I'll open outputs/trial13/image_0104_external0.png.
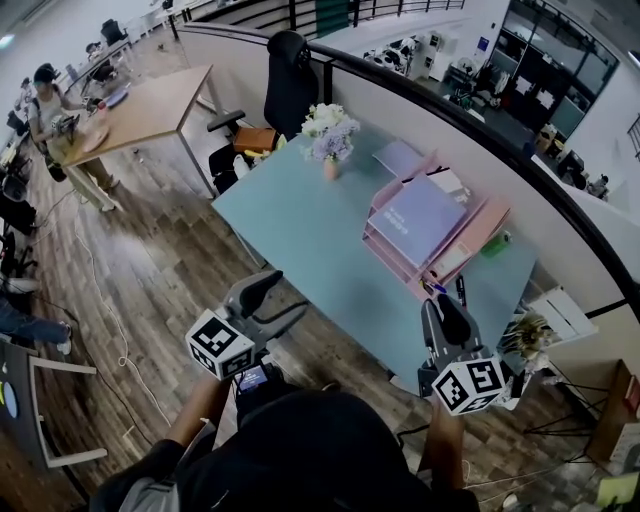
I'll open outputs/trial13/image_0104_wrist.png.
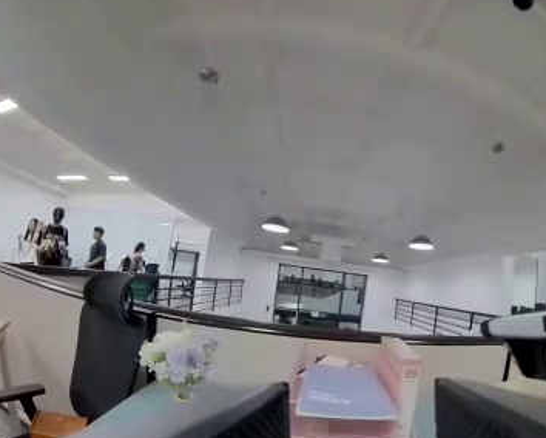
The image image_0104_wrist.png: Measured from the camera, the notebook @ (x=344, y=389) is 0.4 metres away.
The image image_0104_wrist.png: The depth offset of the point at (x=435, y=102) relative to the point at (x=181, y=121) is -0.8 metres.
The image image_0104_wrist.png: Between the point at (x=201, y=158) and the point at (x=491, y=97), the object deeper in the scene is the point at (x=201, y=158).
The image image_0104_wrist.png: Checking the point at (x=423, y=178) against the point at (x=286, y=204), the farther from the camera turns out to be the point at (x=286, y=204).
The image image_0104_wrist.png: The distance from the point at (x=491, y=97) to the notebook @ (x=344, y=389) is 3.3 metres.
